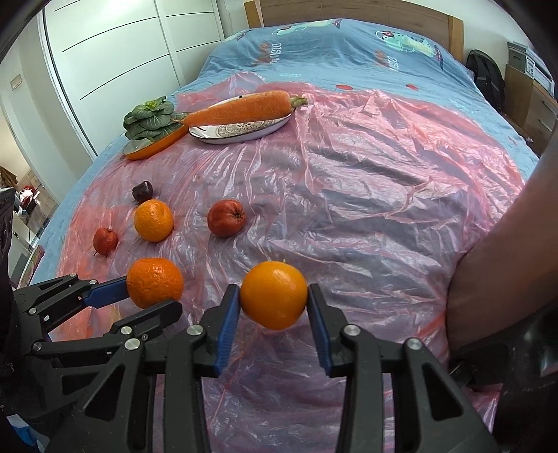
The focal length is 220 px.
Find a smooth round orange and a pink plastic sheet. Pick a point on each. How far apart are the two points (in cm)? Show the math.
Smooth round orange: at (274, 294), depth ≈ 10.4 cm
Pink plastic sheet: at (348, 208), depth ≈ 17.1 cm
Difference across the image ≈ 8.1 cm
Depth difference = 17.1 - 10.4 = 6.7 cm
Distance = √(difference across the image² + depth difference²) = √(8.1² + 6.7²) = 10.5 cm
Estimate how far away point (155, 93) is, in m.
0.878
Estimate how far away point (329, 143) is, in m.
0.234
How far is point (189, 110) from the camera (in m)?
0.412
